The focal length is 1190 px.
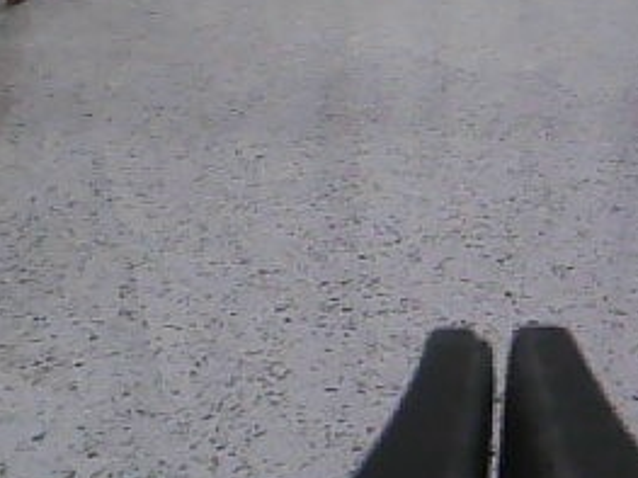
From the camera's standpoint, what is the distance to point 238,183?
458 millimetres

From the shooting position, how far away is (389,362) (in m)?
0.336

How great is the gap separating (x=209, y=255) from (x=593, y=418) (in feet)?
1.035

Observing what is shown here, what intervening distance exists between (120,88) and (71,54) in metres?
0.066

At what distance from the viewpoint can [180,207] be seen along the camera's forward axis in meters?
0.443

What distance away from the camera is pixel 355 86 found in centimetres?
55.8

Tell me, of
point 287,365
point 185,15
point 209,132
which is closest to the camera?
point 287,365

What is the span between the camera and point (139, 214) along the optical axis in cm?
43.8

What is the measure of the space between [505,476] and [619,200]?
33.5 cm

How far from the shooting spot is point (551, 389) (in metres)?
0.099

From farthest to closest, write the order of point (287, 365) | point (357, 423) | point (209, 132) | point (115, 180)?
point (209, 132), point (115, 180), point (287, 365), point (357, 423)

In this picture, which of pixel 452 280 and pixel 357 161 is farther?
pixel 357 161

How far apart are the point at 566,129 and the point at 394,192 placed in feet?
0.307

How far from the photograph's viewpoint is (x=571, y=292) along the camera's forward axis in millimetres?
364

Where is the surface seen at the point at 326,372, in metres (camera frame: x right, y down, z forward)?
(0.002, 0.036, 0.335)

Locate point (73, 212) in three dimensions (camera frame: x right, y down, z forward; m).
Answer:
(-0.085, -0.011, 0.444)

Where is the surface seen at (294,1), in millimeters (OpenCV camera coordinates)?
(-16, -140, 706)

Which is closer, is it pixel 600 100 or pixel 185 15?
pixel 600 100

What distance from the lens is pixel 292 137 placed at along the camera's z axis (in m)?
0.500

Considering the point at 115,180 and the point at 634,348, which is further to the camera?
the point at 115,180

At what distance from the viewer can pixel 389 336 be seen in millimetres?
349

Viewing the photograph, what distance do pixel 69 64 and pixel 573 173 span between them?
0.280 m

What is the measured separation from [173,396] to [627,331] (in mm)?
126
